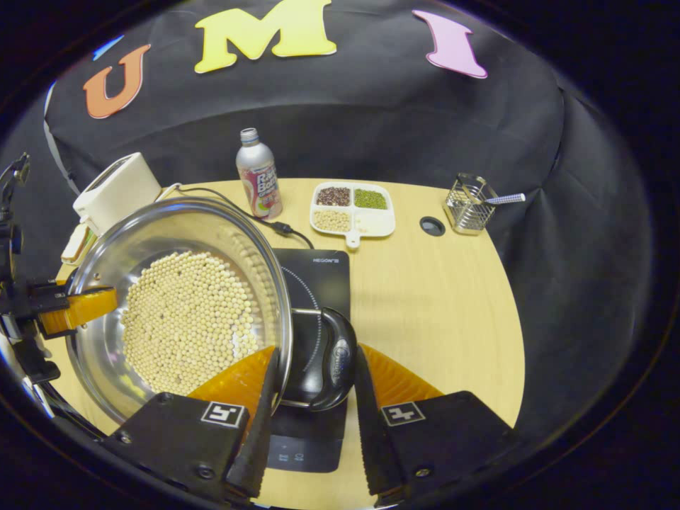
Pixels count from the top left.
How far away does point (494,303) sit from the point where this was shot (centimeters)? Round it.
That's 33 centimeters.

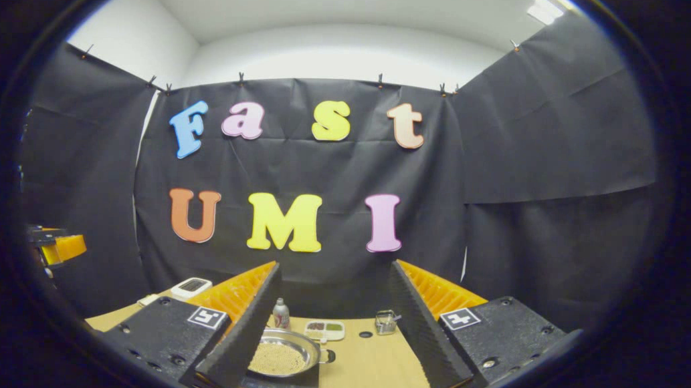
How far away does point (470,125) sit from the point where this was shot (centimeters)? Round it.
That's 92 centimeters.

